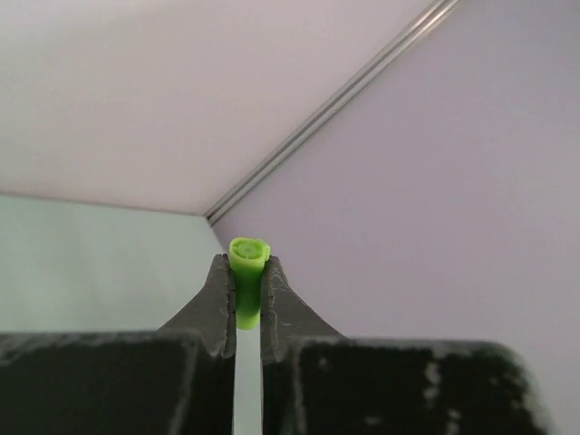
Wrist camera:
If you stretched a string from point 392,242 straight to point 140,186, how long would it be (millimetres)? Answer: 502 millimetres
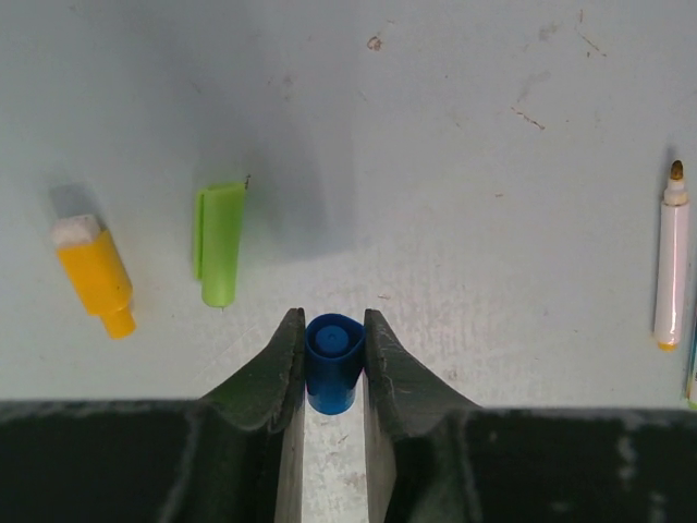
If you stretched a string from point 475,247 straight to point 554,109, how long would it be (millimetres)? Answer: 54 millimetres
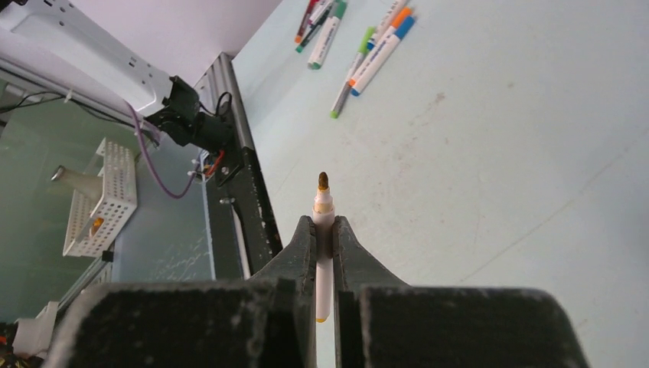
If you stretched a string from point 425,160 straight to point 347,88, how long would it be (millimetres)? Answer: 174 millimetres
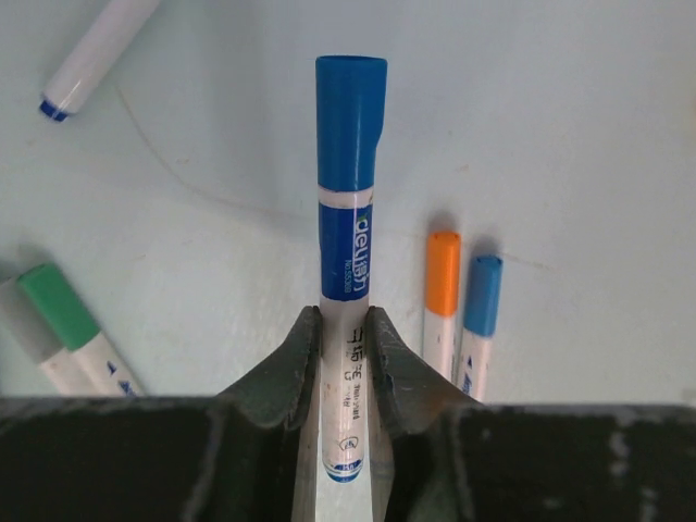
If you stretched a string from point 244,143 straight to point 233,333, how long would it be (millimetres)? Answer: 73 millimetres
